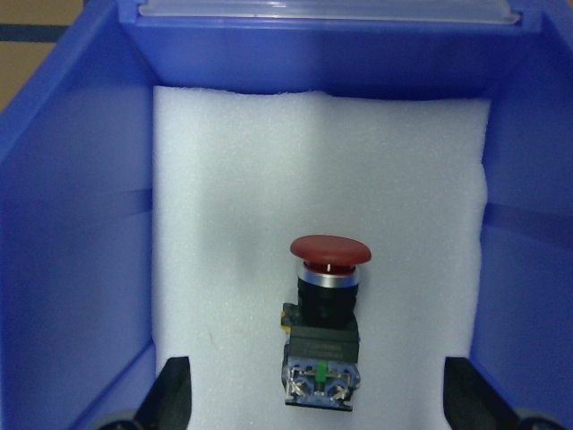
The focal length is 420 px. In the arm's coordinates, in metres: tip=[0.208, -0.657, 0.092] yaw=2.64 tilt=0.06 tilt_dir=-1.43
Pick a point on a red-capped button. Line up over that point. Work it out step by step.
Red-capped button: pixel (327, 254)
Spot straight below the gripper: (318, 335)
Offset right in the picture ≈ 0.004 m
Offset up in the picture ≈ 0.039 m
Picture right, in the arm's axes = (cos(yaw), sin(yaw)) = (cos(2.64), sin(2.64)) = (-0.877, 0.481)
Picture up, in the arm's axes = (-sin(yaw), cos(yaw)) = (-0.481, -0.877)
Move = offset right * picture right + offset up * picture up = 0.004 * (-0.877, 0.481) + 0.039 * (-0.481, -0.877) = (-0.022, -0.032) m
Goal = tip + move = (0.208, -0.657) + (-0.022, -0.032) = (0.186, -0.689) m
Length of the move = sqrt((-0.022)^2 + (-0.032)^2) = 0.039 m
Lined up before the move (within 0.02 m)? 0.039 >= 0.02, so no
